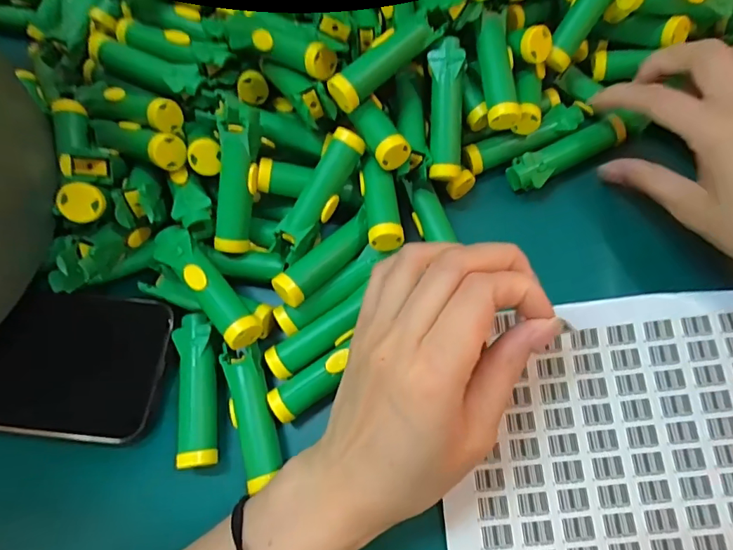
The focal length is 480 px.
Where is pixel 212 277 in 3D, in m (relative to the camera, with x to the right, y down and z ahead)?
(-0.082, 0.001, 0.271)

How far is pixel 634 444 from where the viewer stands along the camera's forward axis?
22.8 centimetres

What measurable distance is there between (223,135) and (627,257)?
25.0 cm

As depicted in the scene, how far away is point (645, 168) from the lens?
0.836 feet

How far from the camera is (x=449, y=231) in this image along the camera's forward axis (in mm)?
286

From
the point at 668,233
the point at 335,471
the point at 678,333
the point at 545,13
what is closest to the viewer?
the point at 335,471

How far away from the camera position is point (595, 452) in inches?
9.09

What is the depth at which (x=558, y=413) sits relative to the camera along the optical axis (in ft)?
0.784

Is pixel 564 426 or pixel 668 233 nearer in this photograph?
pixel 564 426

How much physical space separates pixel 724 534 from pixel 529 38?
0.917 feet

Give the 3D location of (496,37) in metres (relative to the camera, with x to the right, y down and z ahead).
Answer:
(0.078, -0.143, 0.276)

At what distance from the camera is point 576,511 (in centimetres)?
22.6

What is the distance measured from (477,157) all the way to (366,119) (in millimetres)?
74

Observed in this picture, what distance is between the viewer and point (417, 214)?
289 mm

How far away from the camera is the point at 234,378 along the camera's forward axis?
269mm

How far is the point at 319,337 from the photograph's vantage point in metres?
0.279

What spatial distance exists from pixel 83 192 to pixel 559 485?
283 mm

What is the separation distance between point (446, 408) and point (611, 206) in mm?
189

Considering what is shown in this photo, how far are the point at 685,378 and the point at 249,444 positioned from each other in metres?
0.229

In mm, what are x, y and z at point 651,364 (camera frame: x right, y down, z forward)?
(150, 47, 234)

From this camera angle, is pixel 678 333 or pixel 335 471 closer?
pixel 335 471

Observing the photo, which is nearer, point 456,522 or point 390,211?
point 456,522

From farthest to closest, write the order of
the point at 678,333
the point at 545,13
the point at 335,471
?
the point at 545,13 → the point at 678,333 → the point at 335,471
